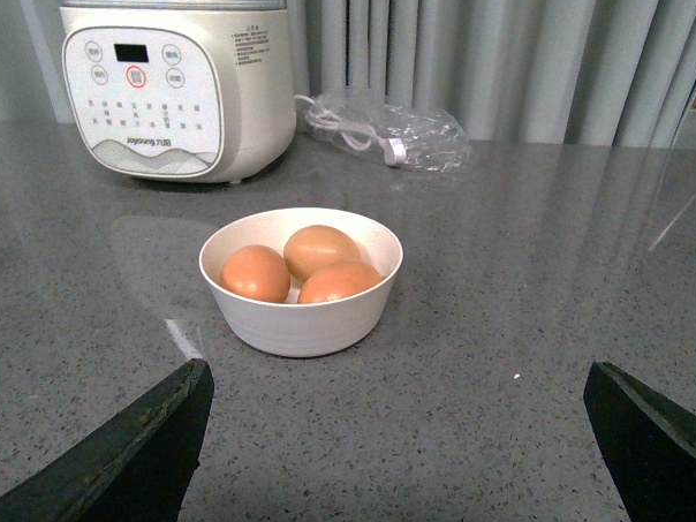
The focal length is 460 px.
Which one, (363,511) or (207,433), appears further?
(207,433)

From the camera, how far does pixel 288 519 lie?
178 mm

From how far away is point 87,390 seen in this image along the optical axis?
0.774 feet

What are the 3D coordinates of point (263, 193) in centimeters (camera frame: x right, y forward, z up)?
(-8.7, 47.6, 7.0)

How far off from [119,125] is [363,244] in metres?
0.283

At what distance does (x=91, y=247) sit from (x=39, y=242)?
0.048m

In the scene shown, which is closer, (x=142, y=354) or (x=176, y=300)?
(x=142, y=354)

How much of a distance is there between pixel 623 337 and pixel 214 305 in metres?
0.259

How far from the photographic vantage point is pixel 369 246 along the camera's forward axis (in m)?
0.306

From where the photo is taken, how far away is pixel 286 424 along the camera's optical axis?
217mm

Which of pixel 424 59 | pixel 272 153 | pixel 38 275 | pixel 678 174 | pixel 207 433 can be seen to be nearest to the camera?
pixel 207 433

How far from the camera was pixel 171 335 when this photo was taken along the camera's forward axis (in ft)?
0.899

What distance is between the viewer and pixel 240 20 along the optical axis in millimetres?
409

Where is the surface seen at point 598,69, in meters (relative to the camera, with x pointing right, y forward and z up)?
(0.342, 0.622, 0.261)

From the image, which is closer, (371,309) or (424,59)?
(371,309)

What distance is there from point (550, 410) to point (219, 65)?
372mm

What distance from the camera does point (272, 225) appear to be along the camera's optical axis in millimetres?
316

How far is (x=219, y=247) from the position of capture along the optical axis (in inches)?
11.16

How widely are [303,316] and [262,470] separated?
72mm

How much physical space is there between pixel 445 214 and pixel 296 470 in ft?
0.976

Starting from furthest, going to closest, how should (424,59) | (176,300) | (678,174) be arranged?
(424,59) → (678,174) → (176,300)

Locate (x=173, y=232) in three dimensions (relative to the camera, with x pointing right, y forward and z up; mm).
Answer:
(-149, 395, 25)

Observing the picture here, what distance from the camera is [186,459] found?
3.49 inches
